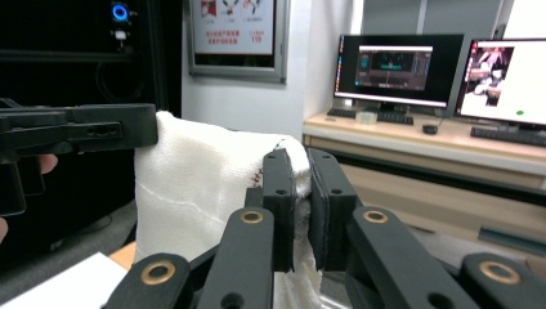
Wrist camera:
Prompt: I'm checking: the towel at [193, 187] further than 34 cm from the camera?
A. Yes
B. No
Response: B

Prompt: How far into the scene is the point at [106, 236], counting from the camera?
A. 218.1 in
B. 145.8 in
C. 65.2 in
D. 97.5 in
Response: C

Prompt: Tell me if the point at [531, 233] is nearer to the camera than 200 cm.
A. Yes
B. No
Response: A

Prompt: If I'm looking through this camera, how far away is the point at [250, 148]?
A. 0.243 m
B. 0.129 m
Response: B

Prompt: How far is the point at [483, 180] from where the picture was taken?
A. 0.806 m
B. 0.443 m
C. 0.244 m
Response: A

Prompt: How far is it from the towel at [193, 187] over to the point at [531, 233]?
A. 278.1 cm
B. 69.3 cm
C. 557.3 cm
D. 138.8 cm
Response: D

